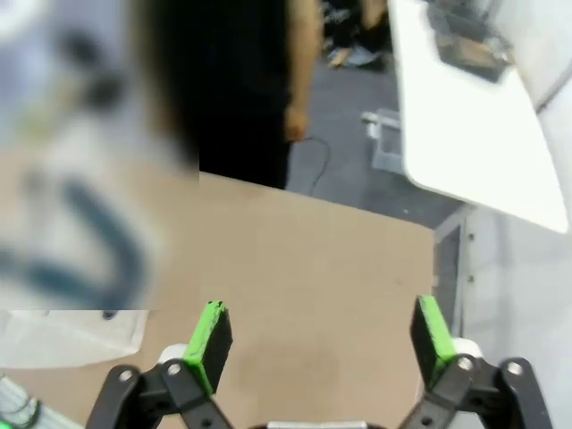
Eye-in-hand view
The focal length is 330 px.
distance camera the point at column 155, row 340 -> 47.8 cm
Could you estimate how far the point at column 337, row 332 is from the camera? -> 50.8 cm
Is it the point at column 437, row 353 or the point at column 199, row 280 that's closer to the camera? -> the point at column 437, row 353
Tell me the distance from the viewpoint to the point at column 284, row 347. -> 49.3 cm
